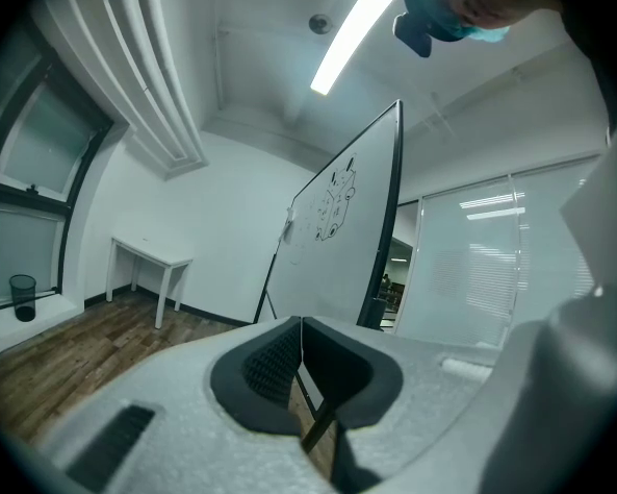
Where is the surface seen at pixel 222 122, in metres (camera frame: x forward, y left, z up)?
(1.935, 1.392, 2.027)

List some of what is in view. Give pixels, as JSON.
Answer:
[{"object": "whiteboard", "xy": [331, 237]}]

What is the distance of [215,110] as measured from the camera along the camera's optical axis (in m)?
1.88

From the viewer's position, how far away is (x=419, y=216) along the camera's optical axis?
1.83 meters

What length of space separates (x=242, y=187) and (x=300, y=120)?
163.5 centimetres

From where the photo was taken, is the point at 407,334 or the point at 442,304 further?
the point at 407,334

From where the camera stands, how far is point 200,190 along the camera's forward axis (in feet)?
5.99

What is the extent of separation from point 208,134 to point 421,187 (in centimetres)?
325.5

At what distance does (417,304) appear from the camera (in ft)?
5.04

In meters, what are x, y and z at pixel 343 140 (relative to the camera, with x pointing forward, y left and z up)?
(2.610, -0.689, 2.020)

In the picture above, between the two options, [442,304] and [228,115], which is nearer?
[442,304]

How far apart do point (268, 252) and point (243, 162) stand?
1383 millimetres

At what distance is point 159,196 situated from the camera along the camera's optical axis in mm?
1618

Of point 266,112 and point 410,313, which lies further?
point 266,112

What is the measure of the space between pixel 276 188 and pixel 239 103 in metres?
1.78

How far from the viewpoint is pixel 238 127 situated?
6.657 ft

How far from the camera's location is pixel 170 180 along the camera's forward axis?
1.66 meters

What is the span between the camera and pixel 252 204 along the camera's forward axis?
206.4cm
